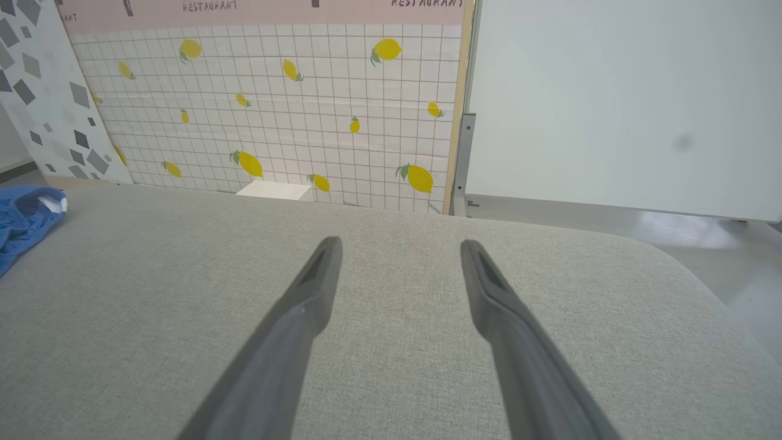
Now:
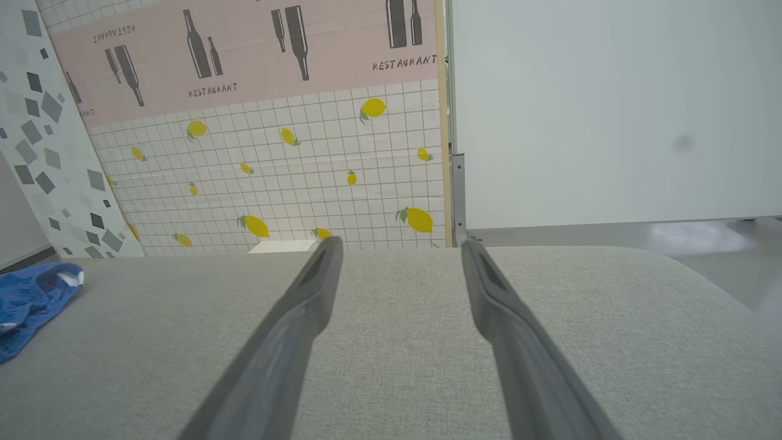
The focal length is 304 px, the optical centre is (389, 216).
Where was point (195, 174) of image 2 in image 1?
[186, 100]
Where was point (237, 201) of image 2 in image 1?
[231, 135]
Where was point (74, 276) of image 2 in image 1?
[57, 202]
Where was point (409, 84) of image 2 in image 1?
[430, 27]
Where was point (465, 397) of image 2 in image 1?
[457, 375]
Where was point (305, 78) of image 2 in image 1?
[315, 5]
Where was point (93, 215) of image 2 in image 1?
[77, 133]
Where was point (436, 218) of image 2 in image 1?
[437, 179]
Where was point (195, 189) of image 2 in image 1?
[186, 116]
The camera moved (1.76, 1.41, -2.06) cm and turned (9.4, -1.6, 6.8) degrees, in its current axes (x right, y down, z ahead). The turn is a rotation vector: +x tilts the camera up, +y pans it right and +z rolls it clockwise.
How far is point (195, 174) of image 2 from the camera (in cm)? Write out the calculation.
Match in image 1: (186, 100)
Lens distortion: small
Without the rotation = (186, 100) rotated by (-9.4, 1.6, -6.8) degrees = (197, 178)
Disparity in y = 178 - 174 = 4 px, too small to triangulate
Depth: about 105.7 cm
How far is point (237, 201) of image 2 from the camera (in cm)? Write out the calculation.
Match in image 1: (231, 135)
Lens distortion: small
Without the rotation = (231, 135) rotated by (-9.4, 1.6, -6.8) degrees = (240, 205)
Disparity in y = 205 - 201 = 4 px, too small to triangulate
Depth: about 107.3 cm
